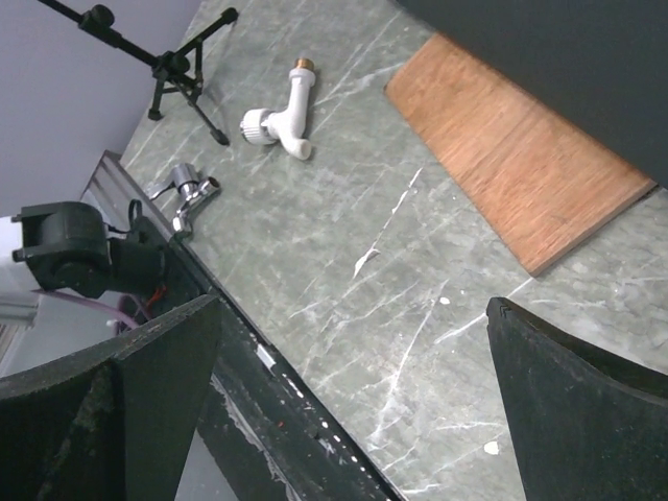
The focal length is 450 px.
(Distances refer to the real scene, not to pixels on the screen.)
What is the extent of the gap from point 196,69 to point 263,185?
0.231 m

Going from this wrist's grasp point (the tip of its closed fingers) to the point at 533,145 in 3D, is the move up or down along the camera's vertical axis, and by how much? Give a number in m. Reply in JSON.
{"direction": "up", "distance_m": 0.092}

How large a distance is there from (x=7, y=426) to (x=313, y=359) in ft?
1.144

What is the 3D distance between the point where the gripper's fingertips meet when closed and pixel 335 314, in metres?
0.256

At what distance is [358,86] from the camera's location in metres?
0.447

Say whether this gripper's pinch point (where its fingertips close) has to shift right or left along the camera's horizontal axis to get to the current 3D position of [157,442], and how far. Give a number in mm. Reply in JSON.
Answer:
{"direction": "left", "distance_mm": 48}

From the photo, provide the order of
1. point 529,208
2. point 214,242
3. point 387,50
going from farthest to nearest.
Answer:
point 214,242
point 387,50
point 529,208

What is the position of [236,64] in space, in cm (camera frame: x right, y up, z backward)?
(-12.5, 24.0, -59.1)

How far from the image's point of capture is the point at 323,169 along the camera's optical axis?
45.1cm

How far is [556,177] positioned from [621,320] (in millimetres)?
101

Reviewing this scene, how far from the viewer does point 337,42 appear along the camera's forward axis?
0.480m

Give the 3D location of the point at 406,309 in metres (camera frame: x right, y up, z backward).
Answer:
(0.058, -0.047, -0.359)

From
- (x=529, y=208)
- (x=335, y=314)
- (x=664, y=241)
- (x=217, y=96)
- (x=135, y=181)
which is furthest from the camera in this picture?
(x=135, y=181)

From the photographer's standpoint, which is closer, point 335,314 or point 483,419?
point 483,419

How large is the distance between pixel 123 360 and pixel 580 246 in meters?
0.283

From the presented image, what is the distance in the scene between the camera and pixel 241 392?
1.477 feet

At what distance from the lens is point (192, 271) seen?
21.17 inches

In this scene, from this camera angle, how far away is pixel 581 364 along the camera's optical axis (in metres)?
0.084

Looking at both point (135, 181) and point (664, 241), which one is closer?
point (664, 241)

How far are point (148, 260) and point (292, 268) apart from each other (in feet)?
0.660

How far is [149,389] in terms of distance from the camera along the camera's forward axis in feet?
0.346

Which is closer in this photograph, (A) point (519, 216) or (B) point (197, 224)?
(A) point (519, 216)

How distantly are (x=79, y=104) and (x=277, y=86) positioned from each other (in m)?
0.364

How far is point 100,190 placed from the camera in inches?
29.23

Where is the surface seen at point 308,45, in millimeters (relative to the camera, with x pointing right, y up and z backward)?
(-28, 230, -509)

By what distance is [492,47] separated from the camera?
1.014ft

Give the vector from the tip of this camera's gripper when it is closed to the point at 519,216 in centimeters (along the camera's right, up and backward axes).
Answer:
(12.2, 4.2, -15.5)
